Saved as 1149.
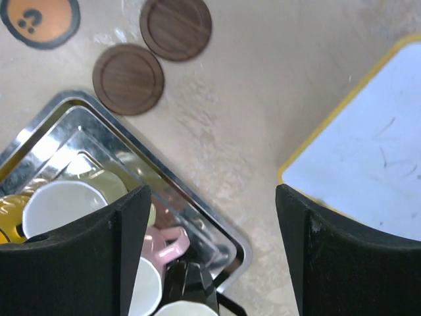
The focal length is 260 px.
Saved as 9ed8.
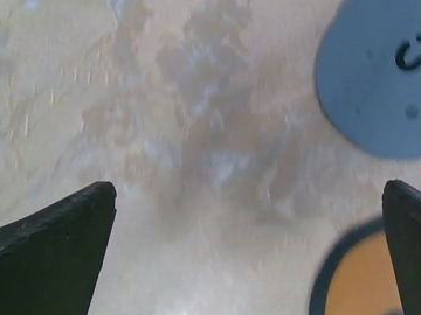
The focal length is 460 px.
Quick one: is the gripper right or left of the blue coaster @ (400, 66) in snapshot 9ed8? Left
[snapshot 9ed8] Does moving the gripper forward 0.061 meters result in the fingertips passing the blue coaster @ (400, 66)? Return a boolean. False
